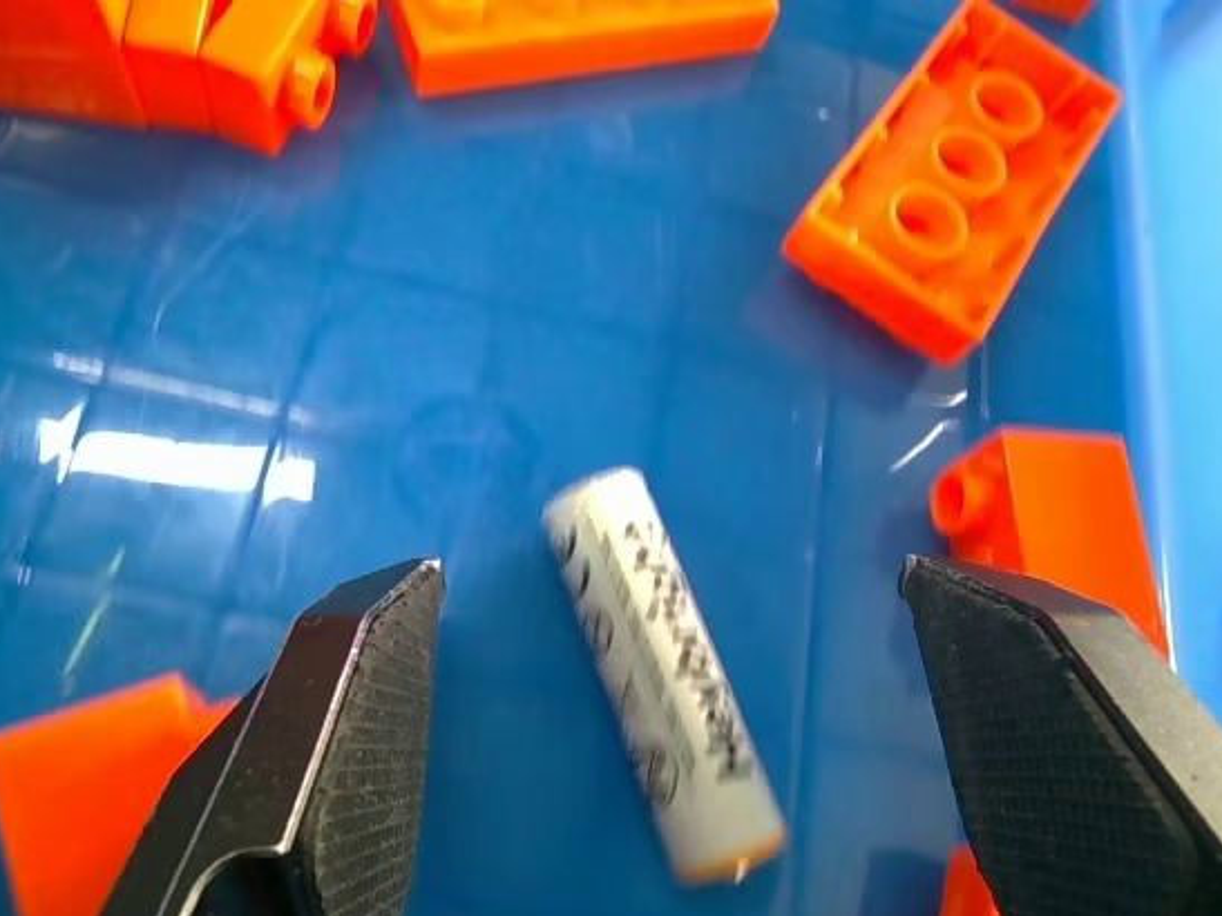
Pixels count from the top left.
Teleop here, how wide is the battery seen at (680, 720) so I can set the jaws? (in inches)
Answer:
0.5 inches.
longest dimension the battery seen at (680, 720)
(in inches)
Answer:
2.0 inches.
